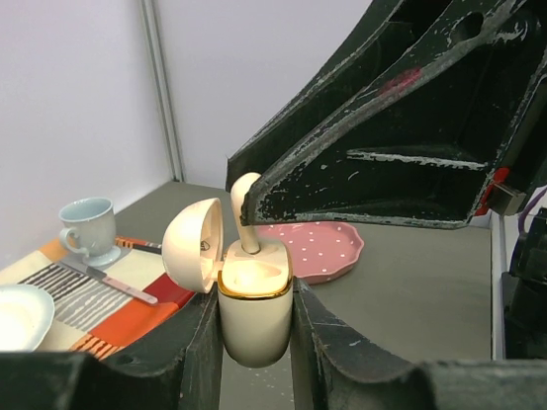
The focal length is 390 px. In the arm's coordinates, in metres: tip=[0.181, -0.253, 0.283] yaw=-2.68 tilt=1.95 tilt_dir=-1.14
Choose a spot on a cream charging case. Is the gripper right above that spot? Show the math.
Cream charging case: at (254, 282)
Where the gripper would land: (256, 287)
Gap right in the picture ≈ 0.001 m
Gap up in the picture ≈ -0.029 m
Picture right, in the arm's axes = (cos(yaw), sin(yaw)) = (cos(-2.68), sin(-2.68)) = (-0.895, -0.445)
Picture up, in the arm's axes = (-sin(yaw), cos(yaw)) = (0.445, -0.895)
Move = gap right · picture right + gap up · picture up = 0.001 · (-0.895, -0.445) + (-0.029) · (0.445, -0.895) = (-0.014, 0.026) m
Goal = tip + move = (0.181, -0.253) + (-0.014, 0.026) = (0.167, -0.227) m
Length of the move = √((-0.014)² + 0.026²) = 0.030 m
Lined up (within 0.02 m)? 0.030 ≥ 0.02, so no
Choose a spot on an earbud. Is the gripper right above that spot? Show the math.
Earbud: at (250, 242)
Where the gripper would land: (256, 287)
Gap right in the picture ≈ 0.000 m
Gap up in the picture ≈ -0.008 m (as if seen from straight overhead; perspective puts the point's pixel above the landing spot)
Picture right, in the arm's axes = (cos(yaw), sin(yaw)) = (cos(-2.68), sin(-2.68)) = (-0.895, -0.445)
Picture up, in the arm's axes = (-sin(yaw), cos(yaw)) = (0.445, -0.895)
Move = gap right · picture right + gap up · picture up = 0.000 · (-0.895, -0.445) + (-0.008) · (0.445, -0.895) = (-0.004, 0.007) m
Goal = tip + move = (0.181, -0.253) + (-0.004, 0.007) = (0.177, -0.246) m
Length of the move = √((-0.004)² + 0.007²) = 0.008 m
Lined up (within 0.02 m)? 0.008 < 0.02, so yes
